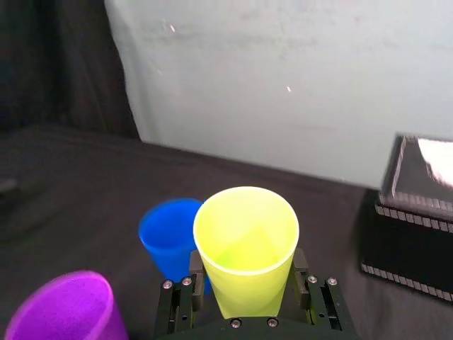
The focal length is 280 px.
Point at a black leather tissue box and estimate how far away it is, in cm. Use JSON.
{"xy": [408, 227], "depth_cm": 22.0}
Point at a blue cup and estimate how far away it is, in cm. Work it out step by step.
Pixel: (165, 229)
Endpoints: (162, 272), (172, 199)
Size in the image = √((172 - 162)² + (272 - 199)²) = 74 px
Real size ≈ 6.6 cm
Depth = focal length · real size / size in the image = 280 · 6.6 / 74 = 25.0 cm
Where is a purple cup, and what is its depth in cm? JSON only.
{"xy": [74, 307], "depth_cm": 21.6}
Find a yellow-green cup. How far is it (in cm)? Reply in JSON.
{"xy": [245, 227], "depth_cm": 18.0}
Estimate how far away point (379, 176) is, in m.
0.634
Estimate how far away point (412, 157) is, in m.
0.265
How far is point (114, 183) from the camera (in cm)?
46.0
